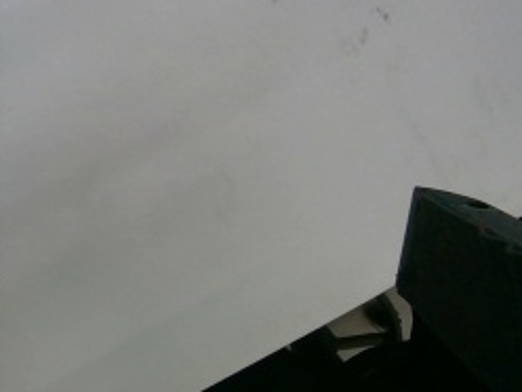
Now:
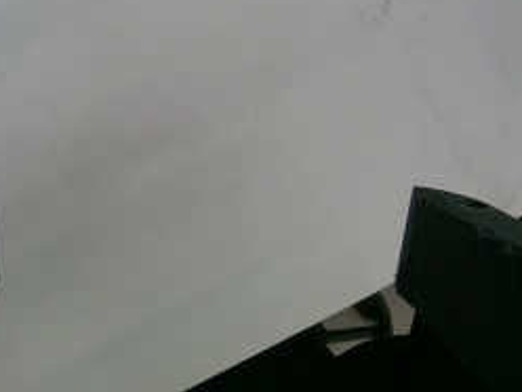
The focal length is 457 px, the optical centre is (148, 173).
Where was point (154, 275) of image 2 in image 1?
[156, 289]
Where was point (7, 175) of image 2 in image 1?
[19, 201]
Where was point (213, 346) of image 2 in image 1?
[213, 355]
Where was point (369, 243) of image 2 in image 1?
[357, 255]
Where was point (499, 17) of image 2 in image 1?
[471, 43]
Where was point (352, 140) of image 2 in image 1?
[337, 159]
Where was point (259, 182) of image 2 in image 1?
[252, 201]
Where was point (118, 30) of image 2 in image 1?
[118, 66]
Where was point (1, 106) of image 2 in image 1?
[12, 138]
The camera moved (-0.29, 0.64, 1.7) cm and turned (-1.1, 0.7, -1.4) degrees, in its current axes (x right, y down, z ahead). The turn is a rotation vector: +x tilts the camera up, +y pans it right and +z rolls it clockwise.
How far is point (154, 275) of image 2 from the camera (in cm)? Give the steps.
In image 1: (156, 289)
Lens distortion: small
With the camera's turn undone = (156, 289) rotated by (1.1, -0.7, 1.4) degrees = (148, 280)
Shift in x = 148 - 154 = -6 px, too small to triangulate
Depth ≈ 21.2 cm
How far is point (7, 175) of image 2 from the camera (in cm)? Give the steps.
In image 1: (19, 201)
Lens distortion: small
With the camera's turn undone = (19, 201) rotated by (1.1, -0.7, 1.4) degrees = (13, 189)
Shift in y = 189 - 175 = 14 px
Pixels from centre = 189 - 173 = 16 px
Depth = (focal length × move down - pixels from centre × move ahead) / shift = (457 × 0.64 - 16 × 1.7) / 14 = (292.48 - 27.2) / 14 = 265.28 / 14 = 18.9 cm
